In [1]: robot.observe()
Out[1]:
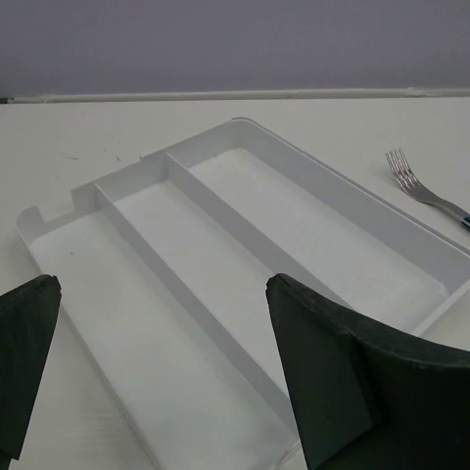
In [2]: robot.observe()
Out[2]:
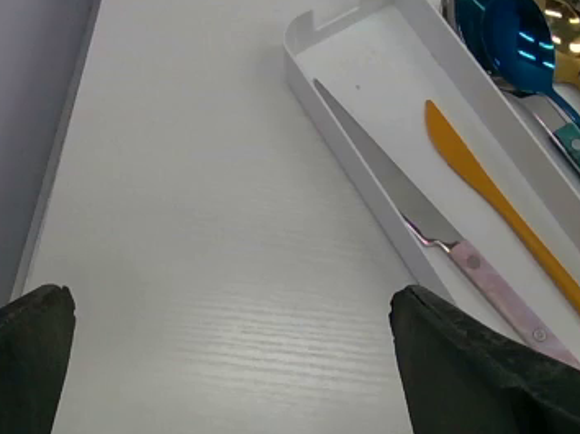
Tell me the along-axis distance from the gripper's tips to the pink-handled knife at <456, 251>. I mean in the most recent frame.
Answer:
approx. 4.4 inches
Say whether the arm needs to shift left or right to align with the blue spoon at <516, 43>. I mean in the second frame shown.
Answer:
right
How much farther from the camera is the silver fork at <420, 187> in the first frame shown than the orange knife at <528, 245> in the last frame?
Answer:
2.5 inches
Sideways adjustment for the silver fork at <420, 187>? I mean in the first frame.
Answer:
right 10.0 inches
